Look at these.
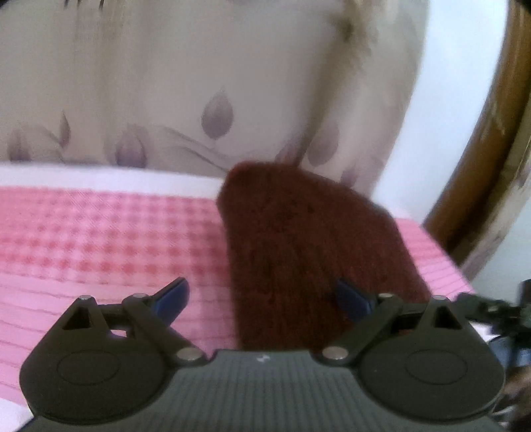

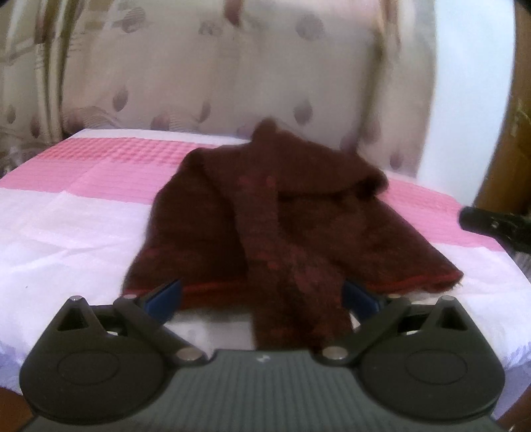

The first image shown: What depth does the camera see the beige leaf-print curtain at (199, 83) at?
roughly 33.0 cm
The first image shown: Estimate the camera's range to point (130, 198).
roughly 31.0 cm
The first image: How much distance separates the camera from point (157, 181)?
roughly 36.7 cm
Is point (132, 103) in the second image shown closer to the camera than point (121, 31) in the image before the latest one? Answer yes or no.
no
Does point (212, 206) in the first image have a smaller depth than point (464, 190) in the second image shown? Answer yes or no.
yes
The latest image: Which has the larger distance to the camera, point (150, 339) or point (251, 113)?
point (251, 113)
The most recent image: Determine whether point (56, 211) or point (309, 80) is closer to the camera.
point (56, 211)
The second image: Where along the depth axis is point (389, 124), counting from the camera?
roughly 57.5 cm
